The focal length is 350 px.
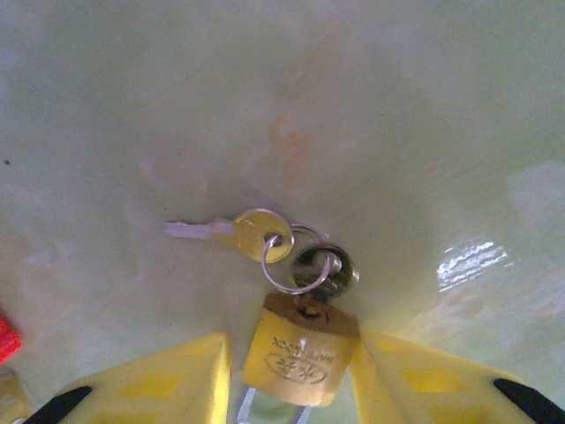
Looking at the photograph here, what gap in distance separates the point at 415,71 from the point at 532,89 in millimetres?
24

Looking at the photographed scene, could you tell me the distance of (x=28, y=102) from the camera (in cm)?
8.1

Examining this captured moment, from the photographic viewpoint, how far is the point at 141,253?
3.57 inches

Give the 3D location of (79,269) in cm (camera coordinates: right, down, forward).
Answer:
(-5.7, 1.6, 9.5)

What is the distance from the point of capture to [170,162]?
0.268ft

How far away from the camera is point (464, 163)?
2.92 inches

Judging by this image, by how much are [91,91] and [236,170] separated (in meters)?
0.038

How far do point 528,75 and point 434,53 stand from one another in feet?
0.062

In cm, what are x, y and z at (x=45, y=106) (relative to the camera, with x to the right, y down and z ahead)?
(-5.7, -2.5, 8.0)

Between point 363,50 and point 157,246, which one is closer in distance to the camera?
point 363,50

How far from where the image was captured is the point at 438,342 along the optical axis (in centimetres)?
9.0

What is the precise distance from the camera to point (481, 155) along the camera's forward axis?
0.073 m

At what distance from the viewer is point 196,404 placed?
63 mm

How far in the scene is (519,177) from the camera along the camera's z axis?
0.074 m

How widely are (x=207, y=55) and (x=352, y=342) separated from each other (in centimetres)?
7.4

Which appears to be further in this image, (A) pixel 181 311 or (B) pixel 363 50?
(A) pixel 181 311

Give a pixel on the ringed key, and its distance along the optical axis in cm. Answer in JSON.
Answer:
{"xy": [237, 235], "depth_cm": 8.5}

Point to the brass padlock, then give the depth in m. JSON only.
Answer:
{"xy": [300, 350], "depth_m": 0.082}
